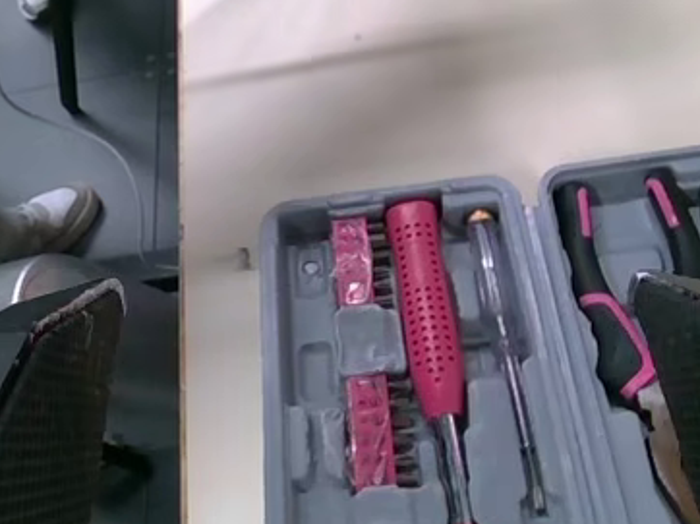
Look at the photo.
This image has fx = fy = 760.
- Need to know the nearer one: the surface at (360,339) or the surface at (107,364).
= surface at (107,364)
- How far is the surface at (627,265) from me, looking through this camera in mm?
= 329
- Find the distance between the surface at (422,405) and the surface at (627,265). In mm, please.
= 107
- Guess how far the surface at (238,515) is from the lens. In mm, please.
= 311
- Camera-to-surface at (202,87) range in mm?
= 424
- Is the separation between the surface at (260,420) and the camera under 200mm?
= No
- What's the range from the camera to the surface at (422,405) in mm?
= 310
